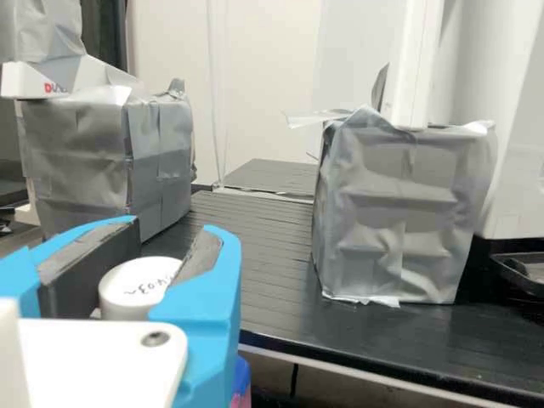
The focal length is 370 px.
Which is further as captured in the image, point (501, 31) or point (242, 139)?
point (242, 139)

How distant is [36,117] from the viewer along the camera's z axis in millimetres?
280

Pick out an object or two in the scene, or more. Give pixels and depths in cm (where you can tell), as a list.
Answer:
- white block (25,81): 26.0 cm
- white cap (129,287)

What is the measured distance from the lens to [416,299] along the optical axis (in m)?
0.245

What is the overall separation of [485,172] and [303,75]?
34.09 inches

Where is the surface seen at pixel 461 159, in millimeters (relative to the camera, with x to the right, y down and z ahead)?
(109, -26, 219)

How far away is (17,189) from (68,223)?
0.099 m

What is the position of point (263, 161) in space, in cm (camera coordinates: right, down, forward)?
(-2.4, -8.3, 71.8)

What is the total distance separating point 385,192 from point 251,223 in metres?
0.173

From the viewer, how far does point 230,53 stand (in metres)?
1.056

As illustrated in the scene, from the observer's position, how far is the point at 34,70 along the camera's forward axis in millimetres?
264

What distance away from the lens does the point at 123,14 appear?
1.064 m

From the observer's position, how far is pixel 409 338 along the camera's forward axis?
20.9 cm

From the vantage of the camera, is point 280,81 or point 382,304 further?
point 280,81

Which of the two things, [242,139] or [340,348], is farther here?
[242,139]

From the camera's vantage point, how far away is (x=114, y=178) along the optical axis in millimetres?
276

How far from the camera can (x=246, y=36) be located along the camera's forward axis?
3.393ft

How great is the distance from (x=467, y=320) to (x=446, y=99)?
160 millimetres
